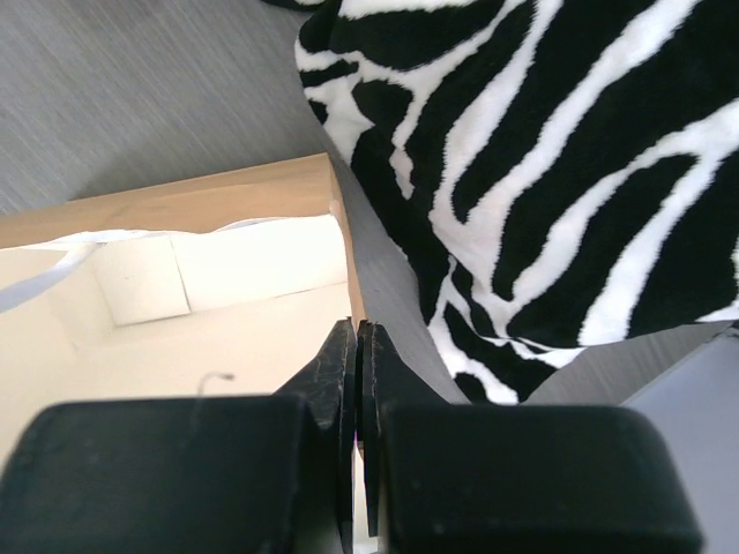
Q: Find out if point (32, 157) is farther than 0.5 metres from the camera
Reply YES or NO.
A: NO
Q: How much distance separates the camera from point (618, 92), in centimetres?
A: 23.0 centimetres
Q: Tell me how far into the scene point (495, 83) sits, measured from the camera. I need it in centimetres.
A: 24.3 centimetres
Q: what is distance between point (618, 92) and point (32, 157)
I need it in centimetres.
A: 40.2 centimetres
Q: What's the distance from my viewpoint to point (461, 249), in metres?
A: 0.346 metres
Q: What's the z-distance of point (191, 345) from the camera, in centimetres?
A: 34.6 centimetres
